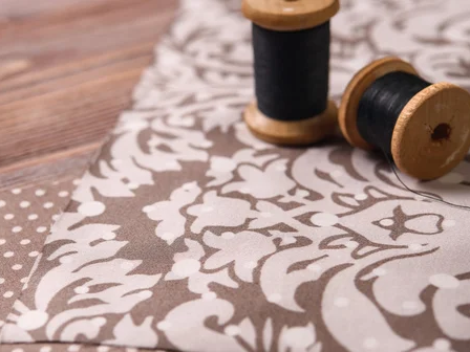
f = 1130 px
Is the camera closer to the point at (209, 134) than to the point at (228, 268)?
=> nope
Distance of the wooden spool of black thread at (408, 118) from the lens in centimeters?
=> 29.8 cm
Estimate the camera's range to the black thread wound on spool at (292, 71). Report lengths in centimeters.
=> 32.3 cm
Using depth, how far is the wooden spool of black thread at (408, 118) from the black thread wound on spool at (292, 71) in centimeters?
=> 4.1 cm
